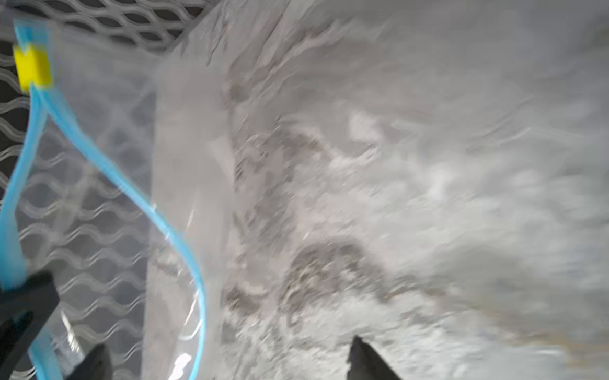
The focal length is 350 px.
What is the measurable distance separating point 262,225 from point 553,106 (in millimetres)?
246

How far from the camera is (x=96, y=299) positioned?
58.8 cm

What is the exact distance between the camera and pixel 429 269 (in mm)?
244

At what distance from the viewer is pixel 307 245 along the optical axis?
0.319m

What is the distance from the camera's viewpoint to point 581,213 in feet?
0.642

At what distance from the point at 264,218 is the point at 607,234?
0.811 ft

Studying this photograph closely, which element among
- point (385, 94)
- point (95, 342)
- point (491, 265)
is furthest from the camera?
point (95, 342)

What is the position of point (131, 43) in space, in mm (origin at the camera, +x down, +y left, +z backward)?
(-272, 342, -624)

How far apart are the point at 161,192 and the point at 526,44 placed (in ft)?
1.706

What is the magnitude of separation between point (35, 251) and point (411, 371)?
23.03 inches

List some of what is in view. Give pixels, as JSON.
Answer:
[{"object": "yellow slider", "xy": [33, 69]}]

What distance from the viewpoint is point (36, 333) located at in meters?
0.161

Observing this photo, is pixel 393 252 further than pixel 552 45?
Yes

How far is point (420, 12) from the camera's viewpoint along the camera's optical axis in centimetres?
25.5

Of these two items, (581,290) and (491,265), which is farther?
(491,265)

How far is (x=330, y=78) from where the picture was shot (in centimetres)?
31.0

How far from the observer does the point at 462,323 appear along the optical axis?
0.230m

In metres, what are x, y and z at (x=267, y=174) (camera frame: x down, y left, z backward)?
(-0.016, 0.041, -0.365)
